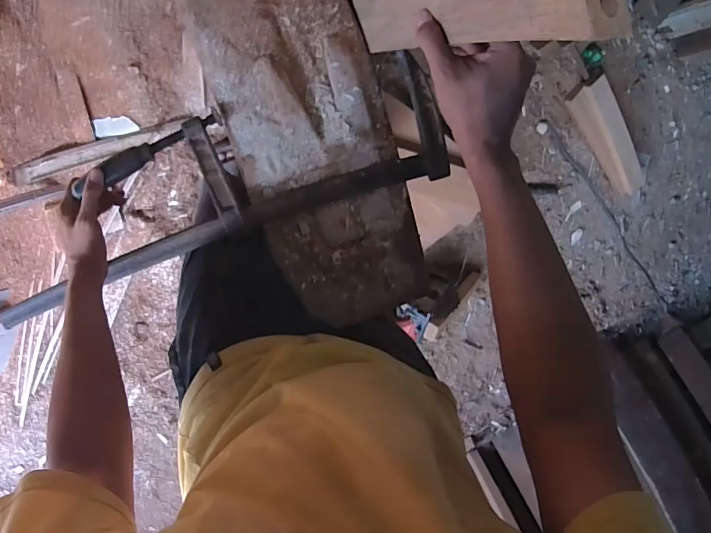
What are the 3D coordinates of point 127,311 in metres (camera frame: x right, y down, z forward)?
(-0.641, 0.118, 1.209)

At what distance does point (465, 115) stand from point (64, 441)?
473 mm

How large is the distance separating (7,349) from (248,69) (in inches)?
47.04

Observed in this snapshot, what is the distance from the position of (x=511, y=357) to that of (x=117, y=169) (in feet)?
1.598

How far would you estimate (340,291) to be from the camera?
2.233 ft

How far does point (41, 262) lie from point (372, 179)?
36.63 inches

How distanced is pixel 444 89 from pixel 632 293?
72.93 inches

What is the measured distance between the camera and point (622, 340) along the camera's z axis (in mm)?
1834

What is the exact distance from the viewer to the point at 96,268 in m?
0.501

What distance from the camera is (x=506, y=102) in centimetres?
36.4

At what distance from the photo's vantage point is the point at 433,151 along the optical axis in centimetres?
58.1

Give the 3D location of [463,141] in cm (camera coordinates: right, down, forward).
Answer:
(9.4, -10.9, 38.9)

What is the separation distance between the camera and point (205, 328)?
0.505m

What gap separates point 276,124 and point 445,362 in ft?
4.184

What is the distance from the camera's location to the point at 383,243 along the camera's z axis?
0.663 meters

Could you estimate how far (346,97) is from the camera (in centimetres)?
55.7

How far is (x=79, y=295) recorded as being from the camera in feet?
1.540

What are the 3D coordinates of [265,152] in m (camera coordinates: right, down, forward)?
(-0.109, -0.143, 0.567)
